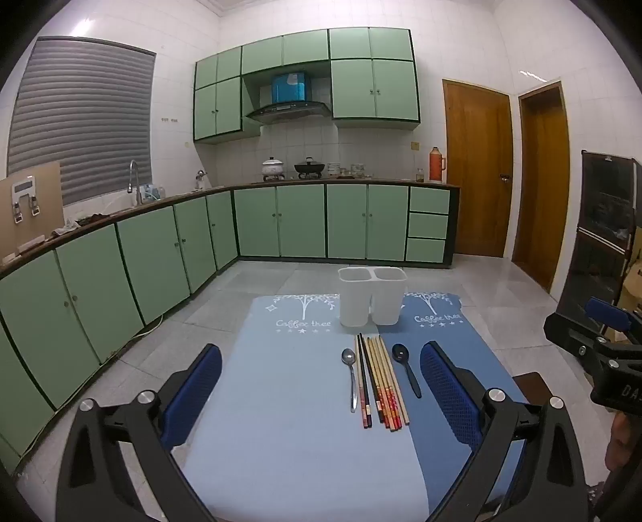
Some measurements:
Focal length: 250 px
Query: What should the robot do to move the dark metal spoon at pixel (400, 352) to where the white container at pixel (348, 287) is? Give the distances along the camera's left/right, up/down and forward/back.
[a] 10 cm right; 13 cm up; 6 cm forward
[b] 10 cm left; 13 cm up; 6 cm forward
[c] 10 cm left; 13 cm down; 6 cm forward
[d] 10 cm right; 13 cm down; 6 cm forward
Result: b
Query: Looking at the gripper camera image, is the white container at pixel (348, 287) narrower than 5.3 cm?
[a] No
[b] Yes
Result: a
